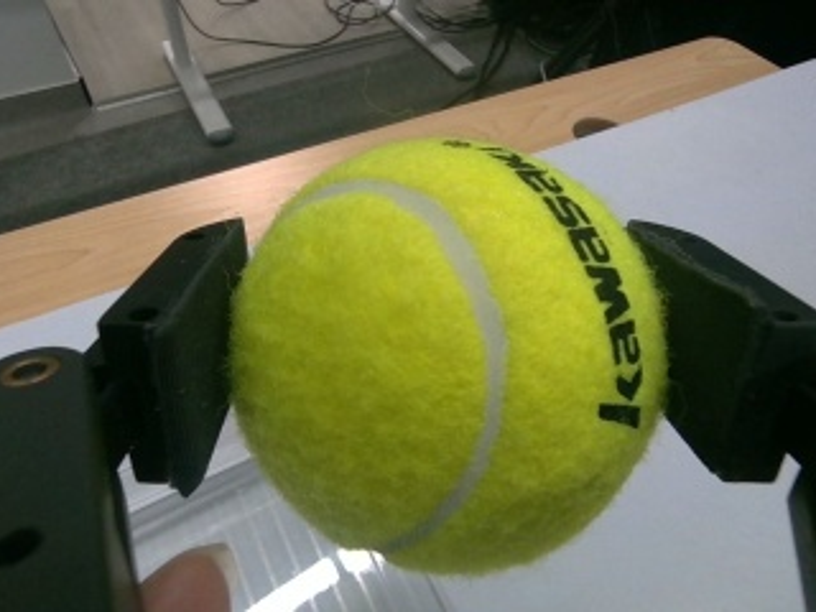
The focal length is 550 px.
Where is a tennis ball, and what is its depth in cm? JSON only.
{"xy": [447, 335], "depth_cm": 7.2}
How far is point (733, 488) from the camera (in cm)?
25.7
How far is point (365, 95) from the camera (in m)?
1.642
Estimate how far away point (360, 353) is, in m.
0.075
